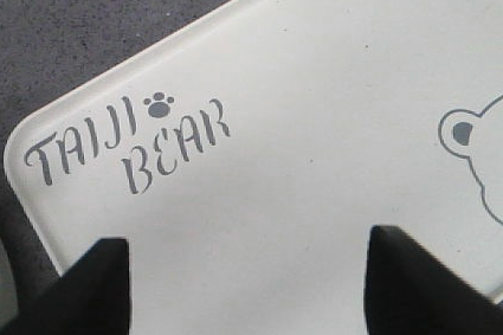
1. how far left-right is the tray seen at (x=388, y=83) relative to the hand
right 0.107 meters
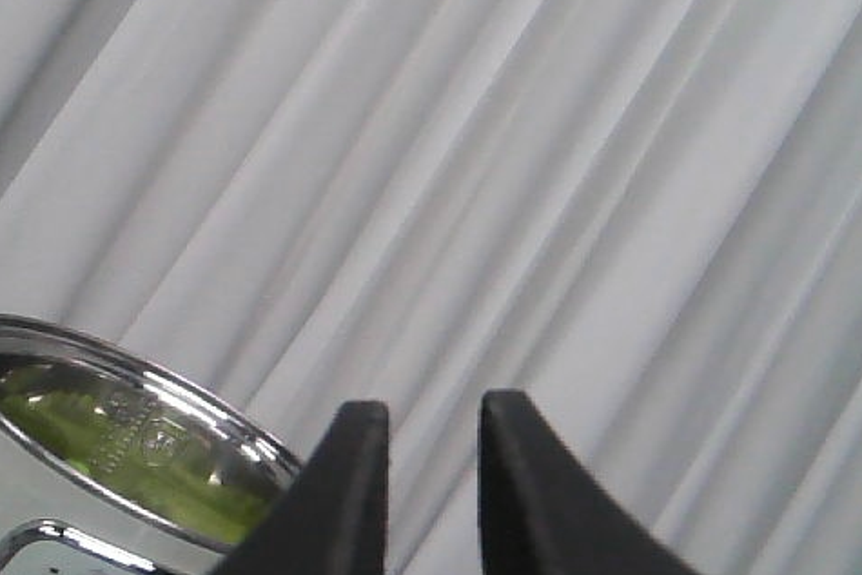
2. how far left-right is the white rice cooker seen at (x=58, y=485) relative to the hand
left 0.147 meters
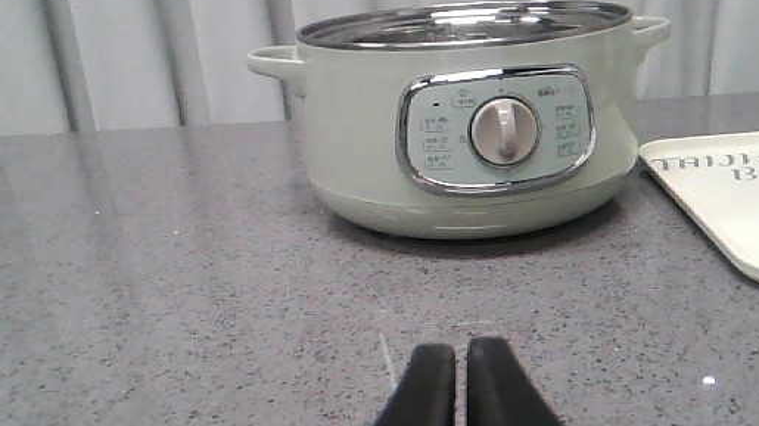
3. how far left-right is the white rice cooker seen at (x=463, y=120) relative to the hand
right 0.010 meters
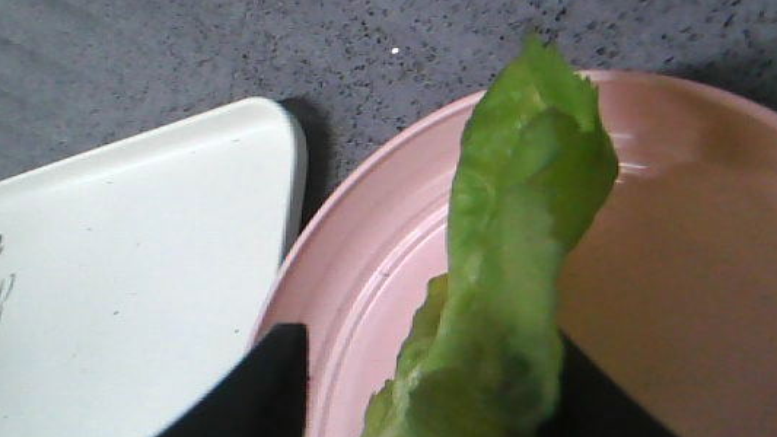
4. how far left-right is the pink plate seen at (x=723, y=284) relative to the hand
right 0.071 meters
